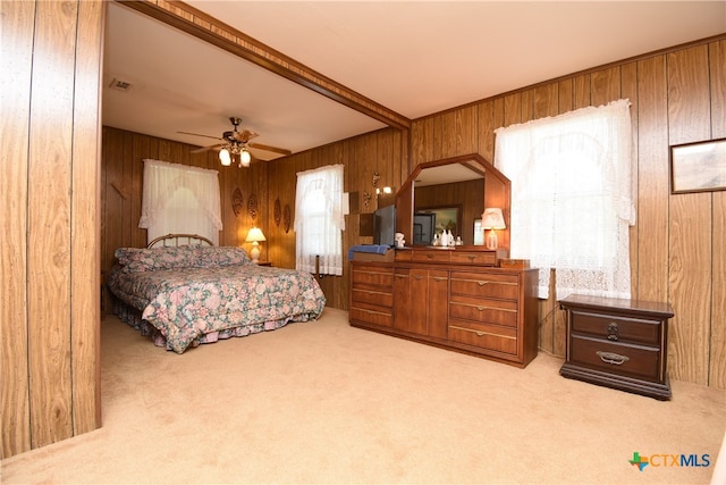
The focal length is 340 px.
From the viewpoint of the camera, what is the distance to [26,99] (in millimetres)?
1629

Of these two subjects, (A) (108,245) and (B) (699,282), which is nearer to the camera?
(B) (699,282)

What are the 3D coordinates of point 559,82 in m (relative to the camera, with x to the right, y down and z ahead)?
(1.81, -1.47, 3.16)

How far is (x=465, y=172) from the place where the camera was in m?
3.69

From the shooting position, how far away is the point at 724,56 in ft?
8.11

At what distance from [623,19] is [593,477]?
2778 mm

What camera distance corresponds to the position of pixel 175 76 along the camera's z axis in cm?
322

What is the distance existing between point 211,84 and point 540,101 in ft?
10.5

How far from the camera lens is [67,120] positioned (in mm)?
1742

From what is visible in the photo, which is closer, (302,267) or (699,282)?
(699,282)

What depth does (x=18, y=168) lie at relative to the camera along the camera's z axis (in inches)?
63.5

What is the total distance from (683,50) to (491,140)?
151cm

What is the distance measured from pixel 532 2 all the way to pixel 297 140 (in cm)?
370

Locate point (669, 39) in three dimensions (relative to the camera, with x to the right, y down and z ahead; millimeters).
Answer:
(2268, -1501, 2541)

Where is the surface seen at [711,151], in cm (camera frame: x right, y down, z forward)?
(253, -66, 250)

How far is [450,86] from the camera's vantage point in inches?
132

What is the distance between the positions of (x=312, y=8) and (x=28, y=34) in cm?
151

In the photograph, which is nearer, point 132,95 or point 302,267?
point 132,95

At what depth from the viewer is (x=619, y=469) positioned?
1.56 m

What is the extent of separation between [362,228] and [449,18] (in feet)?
9.60

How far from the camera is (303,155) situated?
5.86 meters

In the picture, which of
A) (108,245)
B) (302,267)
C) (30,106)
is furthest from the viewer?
(302,267)

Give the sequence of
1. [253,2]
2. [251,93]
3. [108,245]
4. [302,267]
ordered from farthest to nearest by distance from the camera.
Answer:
[302,267] > [108,245] > [251,93] > [253,2]
